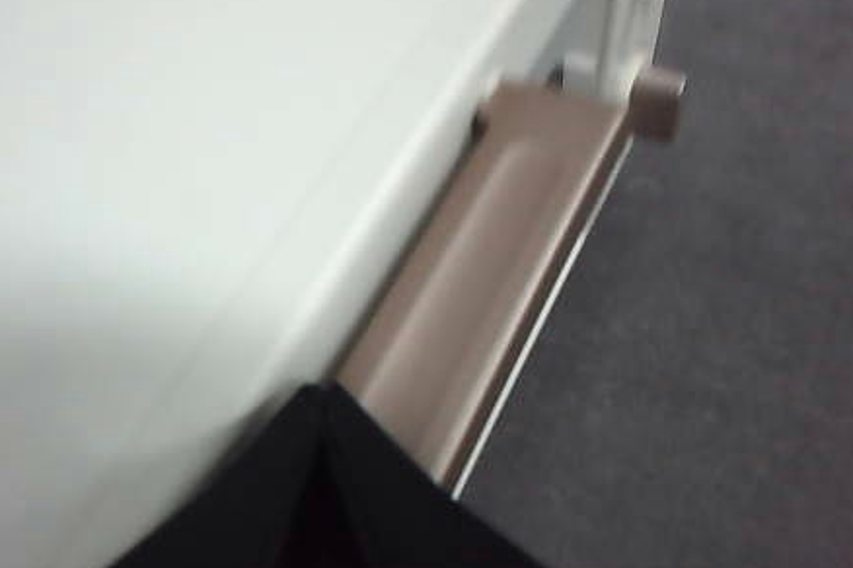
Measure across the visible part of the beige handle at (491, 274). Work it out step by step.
Actual size ≈ 2.4 cm
Opposite edges: (420, 237), (546, 302)
Size in pixels = √((546 − 420)² + (302 − 237)²) = 142 px
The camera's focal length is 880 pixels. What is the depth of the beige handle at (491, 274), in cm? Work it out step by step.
Distance from the camera = focal length × actual size ÷ size in pixels = 880 × 2.4 ÷ 142 = 14.9 cm
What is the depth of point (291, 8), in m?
0.172
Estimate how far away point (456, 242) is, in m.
0.156
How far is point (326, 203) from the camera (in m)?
0.149
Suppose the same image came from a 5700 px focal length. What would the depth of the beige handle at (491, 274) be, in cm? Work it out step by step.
Distance from the camera = focal length × actual size ÷ size in pixels = 5700 × 2.4 ÷ 142 = 96.3 cm
